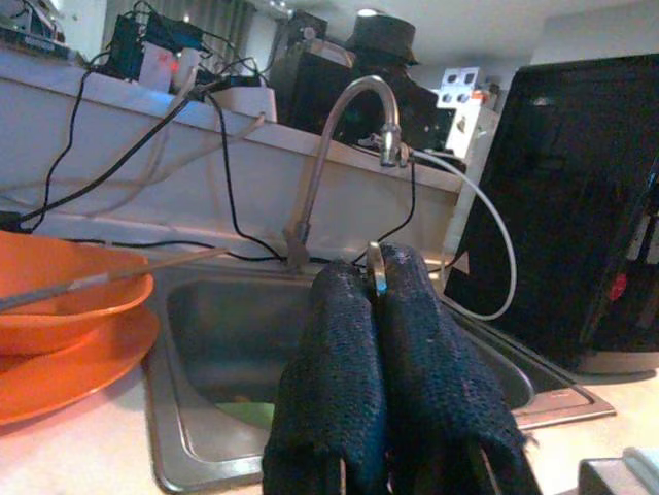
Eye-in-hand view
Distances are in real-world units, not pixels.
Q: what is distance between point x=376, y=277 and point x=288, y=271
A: 64 centimetres
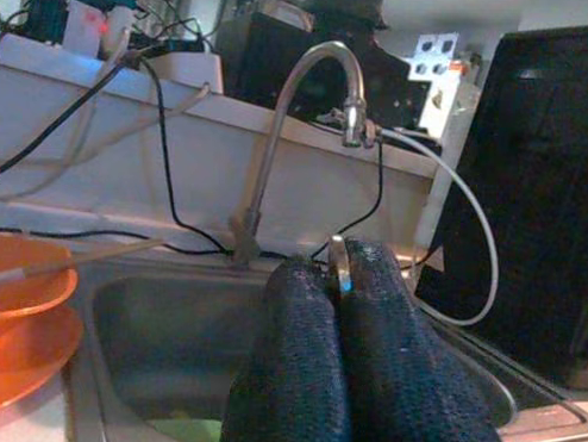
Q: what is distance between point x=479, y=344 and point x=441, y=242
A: 17 centimetres
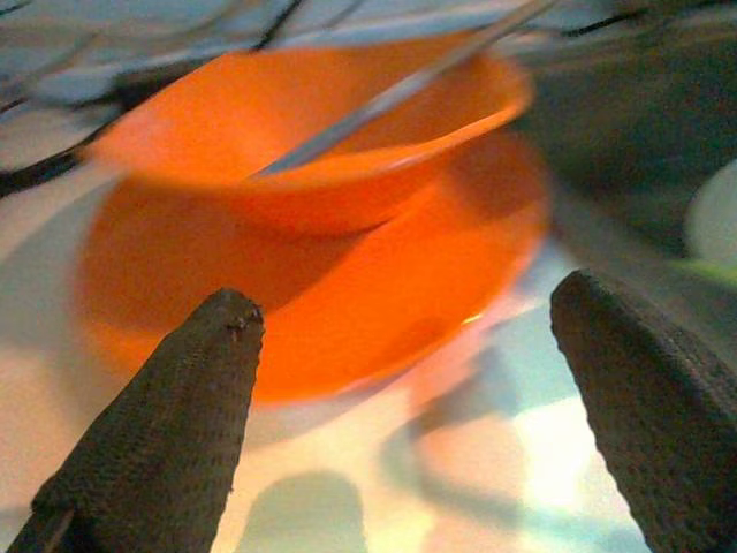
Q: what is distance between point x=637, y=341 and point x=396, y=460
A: 8 centimetres
